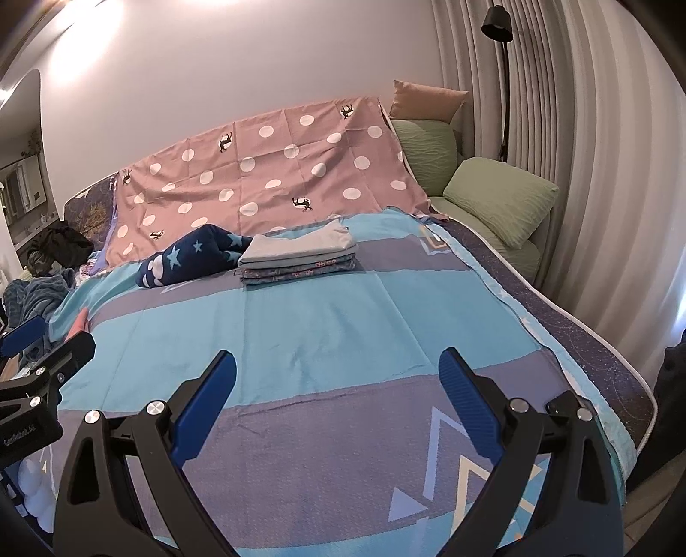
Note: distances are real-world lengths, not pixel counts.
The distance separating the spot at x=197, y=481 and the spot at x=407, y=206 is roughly one hundred centimetres.
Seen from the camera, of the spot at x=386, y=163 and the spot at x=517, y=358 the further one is the spot at x=386, y=163.
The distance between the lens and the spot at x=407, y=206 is ninety-six centimetres.
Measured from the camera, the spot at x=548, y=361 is thirty centimetres away.
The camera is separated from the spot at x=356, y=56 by one hundred six centimetres.
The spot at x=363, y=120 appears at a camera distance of one hundred eleven centimetres.
